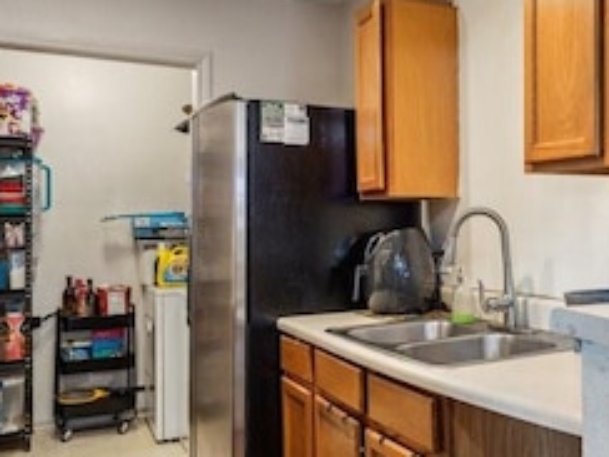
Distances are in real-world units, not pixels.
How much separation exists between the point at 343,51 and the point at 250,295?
166cm

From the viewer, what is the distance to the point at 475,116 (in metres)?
2.65

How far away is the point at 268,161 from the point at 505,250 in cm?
98

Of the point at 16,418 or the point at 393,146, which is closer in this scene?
the point at 393,146

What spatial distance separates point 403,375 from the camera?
1744 millimetres

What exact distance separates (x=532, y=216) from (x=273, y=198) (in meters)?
1.00

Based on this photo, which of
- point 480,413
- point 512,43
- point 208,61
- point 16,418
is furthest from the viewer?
point 16,418

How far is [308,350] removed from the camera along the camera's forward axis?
8.07 feet

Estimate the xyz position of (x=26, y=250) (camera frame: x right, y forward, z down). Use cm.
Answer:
(-146, 433, 12)

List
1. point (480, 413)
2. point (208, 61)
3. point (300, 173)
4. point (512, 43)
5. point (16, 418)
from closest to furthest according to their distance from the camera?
point (480, 413), point (512, 43), point (300, 173), point (208, 61), point (16, 418)

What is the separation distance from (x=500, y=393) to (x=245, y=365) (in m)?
1.51

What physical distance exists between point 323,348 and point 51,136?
318 cm

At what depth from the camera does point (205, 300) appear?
3.10 metres

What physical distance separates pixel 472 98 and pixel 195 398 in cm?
178

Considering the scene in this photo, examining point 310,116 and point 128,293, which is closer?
point 310,116

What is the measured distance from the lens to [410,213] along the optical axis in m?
3.05

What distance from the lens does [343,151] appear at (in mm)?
2919

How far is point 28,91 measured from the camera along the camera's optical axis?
15.0 ft

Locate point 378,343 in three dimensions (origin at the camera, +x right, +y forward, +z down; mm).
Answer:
(258, 2314, 376)

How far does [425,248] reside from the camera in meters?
2.74

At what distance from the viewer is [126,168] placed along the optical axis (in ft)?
16.4

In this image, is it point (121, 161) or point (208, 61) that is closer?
point (208, 61)

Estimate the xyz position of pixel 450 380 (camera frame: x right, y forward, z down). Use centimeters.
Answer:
(33, 154, 34)
